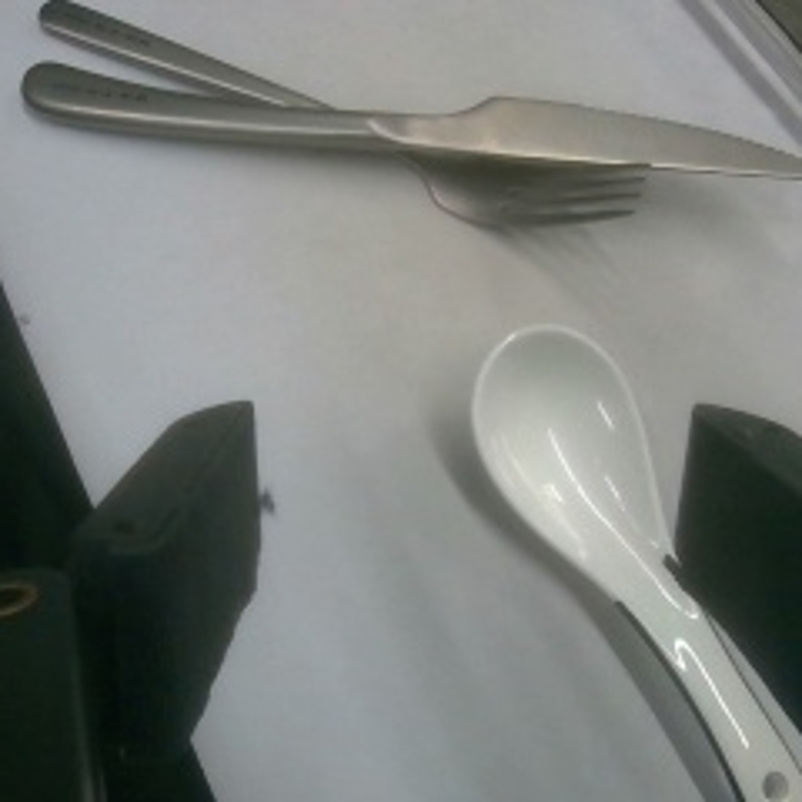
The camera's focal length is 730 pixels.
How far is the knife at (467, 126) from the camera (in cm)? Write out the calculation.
Physical span ≈ 21.6 cm
Opposite edges: (23, 94), (780, 150)
Span in pixels = sqrt((780 - 23)^2 + (150 - 94)^2) = 759 px
Depth = focal length * physical span / span in pixels = 730 * 21.6 / 759 = 20.8 cm
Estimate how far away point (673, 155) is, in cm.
20.1
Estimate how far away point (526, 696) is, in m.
0.170
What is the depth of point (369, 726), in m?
0.165
